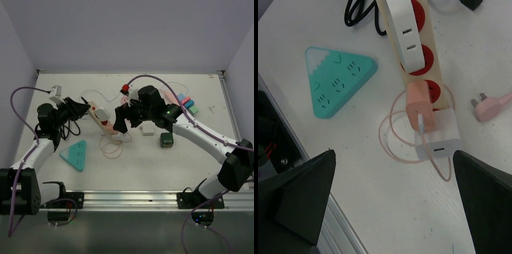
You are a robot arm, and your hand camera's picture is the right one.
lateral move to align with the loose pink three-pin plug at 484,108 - right 4.9 inches
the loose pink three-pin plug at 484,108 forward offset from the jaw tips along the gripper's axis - 4.9 inches
